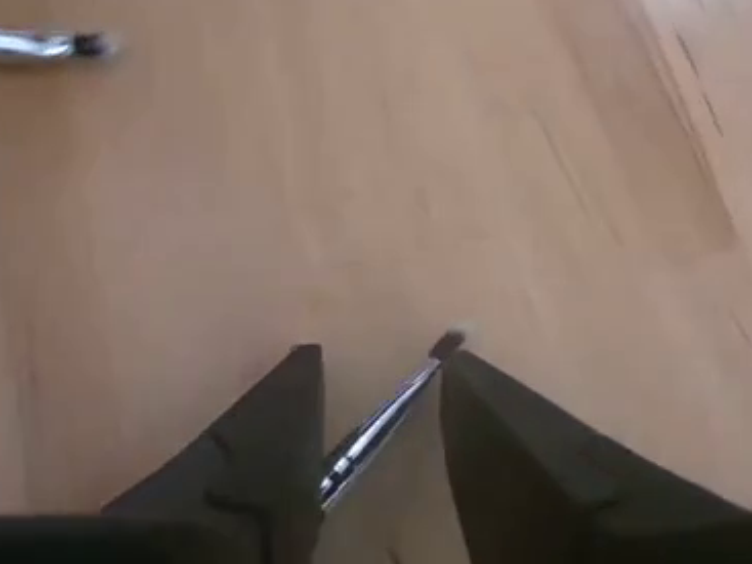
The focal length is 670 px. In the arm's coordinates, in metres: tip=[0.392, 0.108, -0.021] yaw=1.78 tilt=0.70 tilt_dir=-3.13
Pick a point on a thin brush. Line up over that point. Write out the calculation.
Thin brush: pixel (390, 419)
Spot straight below the gripper: (388, 378)
Offset right in the picture ≈ -0.002 m
Offset up in the picture ≈ -0.008 m
Picture right, in the arm's axes = (cos(yaw), sin(yaw)) = (cos(1.78), sin(1.78)) = (-0.208, 0.978)
Picture up, in the arm's axes = (-sin(yaw), cos(yaw)) = (-0.978, -0.208)
Move = offset right · picture right + offset up · picture up = -0.002 · (-0.208, 0.978) + (-0.008) · (-0.978, -0.208) = (0.008, 0.000) m
New position = tip + move = (0.392, 0.108) + (0.008, 0.000) = (0.400, 0.108) m
Length of the move = √(0.008² + 0.000²) = 0.008 m
Already lined up (within 0.02 m)? 0.008 < 0.02, so yes
